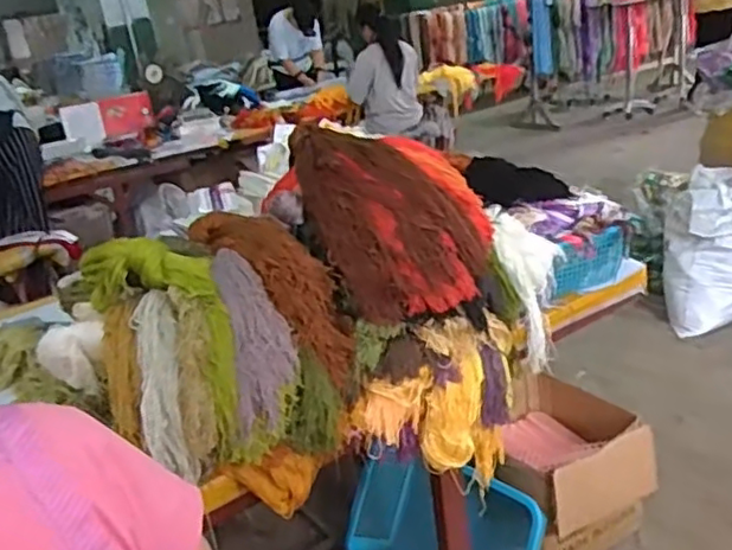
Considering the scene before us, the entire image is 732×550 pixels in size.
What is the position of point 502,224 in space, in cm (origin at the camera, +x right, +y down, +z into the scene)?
(22.8, -8.4, 119.3)

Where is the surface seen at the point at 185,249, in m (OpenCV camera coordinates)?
(-0.269, -0.038, 1.068)

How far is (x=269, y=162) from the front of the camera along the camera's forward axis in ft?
6.274

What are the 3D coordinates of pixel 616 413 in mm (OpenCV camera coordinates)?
(555, 306, 1589)

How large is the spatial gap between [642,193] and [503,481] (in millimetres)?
1708

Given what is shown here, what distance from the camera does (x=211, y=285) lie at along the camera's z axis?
0.941 m

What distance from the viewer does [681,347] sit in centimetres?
234.3

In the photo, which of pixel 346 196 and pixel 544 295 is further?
pixel 544 295

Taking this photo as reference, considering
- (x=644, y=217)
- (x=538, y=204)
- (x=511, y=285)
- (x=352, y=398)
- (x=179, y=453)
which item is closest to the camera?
(x=179, y=453)

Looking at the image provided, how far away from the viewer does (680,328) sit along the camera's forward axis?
7.900 feet

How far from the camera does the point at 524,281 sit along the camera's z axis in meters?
1.142

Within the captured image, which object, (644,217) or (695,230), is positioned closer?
(695,230)

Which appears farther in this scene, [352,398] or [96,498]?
[352,398]

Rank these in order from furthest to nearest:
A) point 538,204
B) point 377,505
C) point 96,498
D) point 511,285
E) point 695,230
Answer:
point 695,230 > point 377,505 > point 538,204 > point 511,285 > point 96,498

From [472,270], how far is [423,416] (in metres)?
0.225

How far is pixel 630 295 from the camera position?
135.5 centimetres

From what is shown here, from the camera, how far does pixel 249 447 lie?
0.885 meters

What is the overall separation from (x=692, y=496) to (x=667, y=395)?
413 mm

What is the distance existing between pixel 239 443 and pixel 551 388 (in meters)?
1.079

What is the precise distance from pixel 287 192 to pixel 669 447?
138.3cm

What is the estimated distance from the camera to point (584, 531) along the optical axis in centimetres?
149.0

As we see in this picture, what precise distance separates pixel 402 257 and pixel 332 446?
274mm

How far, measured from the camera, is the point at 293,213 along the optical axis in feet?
3.525
